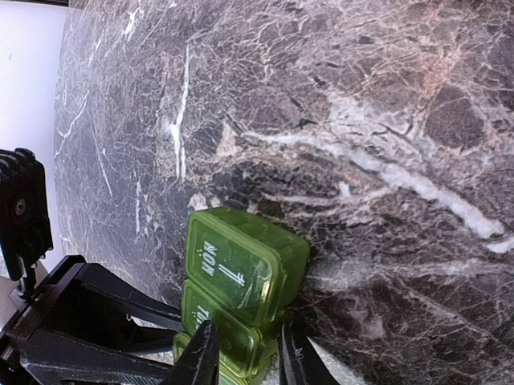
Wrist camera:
lateral and vertical gripper move to the green pill box at (249,262) (millimeters; count right and up as positive) ... [0, 35]
lateral and vertical gripper move to the marble at (350,122) (millimeters; count right and up as positive) ... [30, 73]
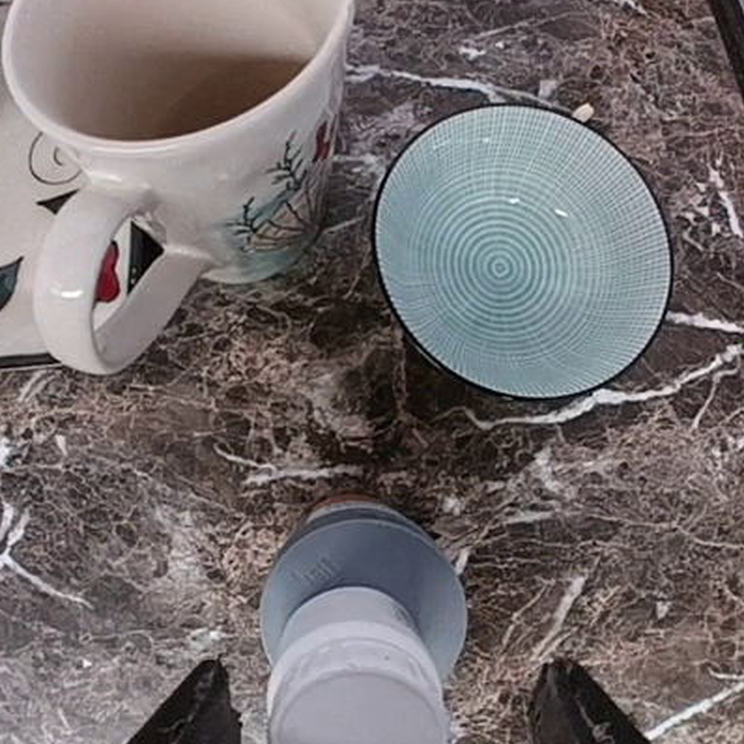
lateral and vertical gripper move to the mug at (174,49) (millimeters; use signs: + is right and up) ... [-75, 103]
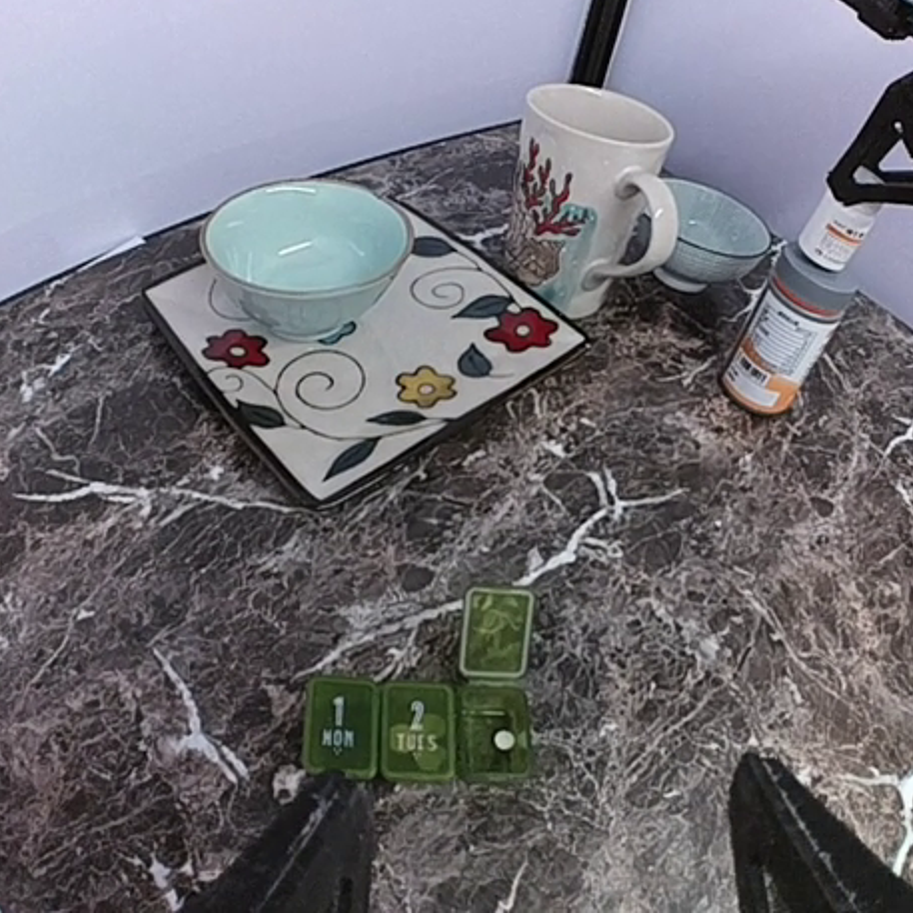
lateral and vertical gripper move to the pale green bowl at (306,252) (millimeters; count right and up as positive) ... [-143, 31]
